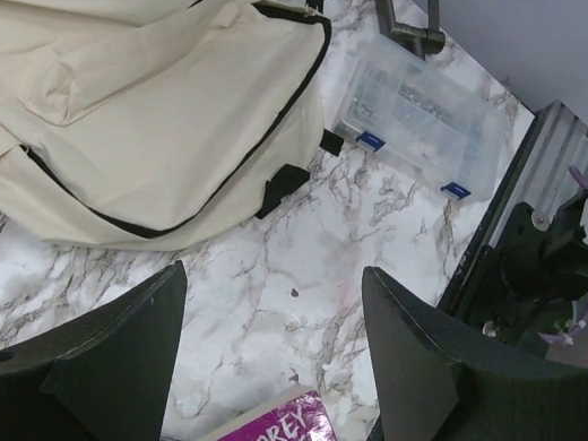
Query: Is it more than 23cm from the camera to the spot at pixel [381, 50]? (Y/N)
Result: Y
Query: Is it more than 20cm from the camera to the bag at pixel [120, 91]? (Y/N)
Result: Y
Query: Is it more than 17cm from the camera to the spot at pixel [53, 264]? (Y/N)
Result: Y
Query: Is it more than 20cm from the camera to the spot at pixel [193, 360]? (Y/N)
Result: Y
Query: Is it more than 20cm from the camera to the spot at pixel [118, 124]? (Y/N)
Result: Y
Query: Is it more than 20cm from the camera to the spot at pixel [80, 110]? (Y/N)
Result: Y
